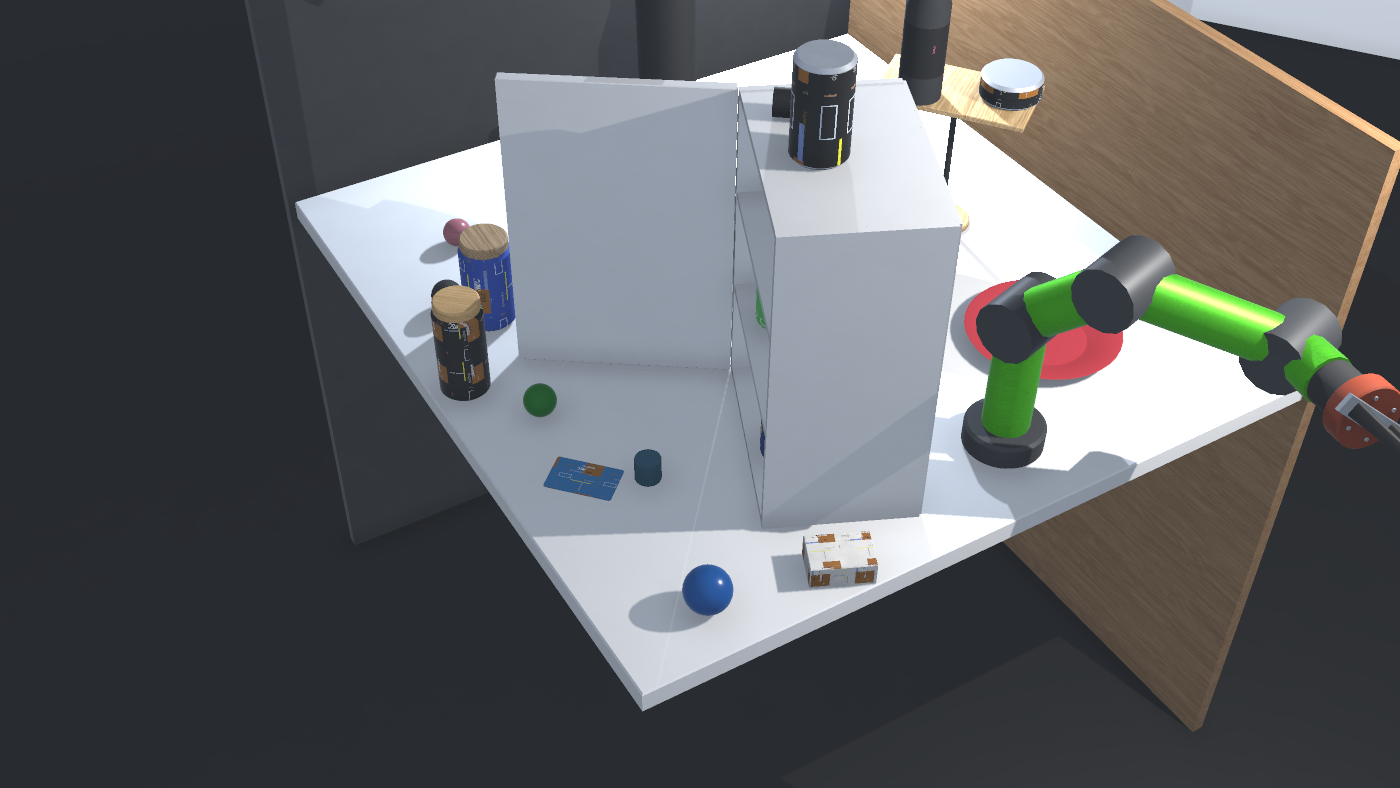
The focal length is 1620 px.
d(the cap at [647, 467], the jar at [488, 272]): 0.4 m
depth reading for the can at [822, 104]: 1.7 m
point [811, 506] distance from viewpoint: 1.9 m
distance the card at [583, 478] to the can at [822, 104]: 0.6 m
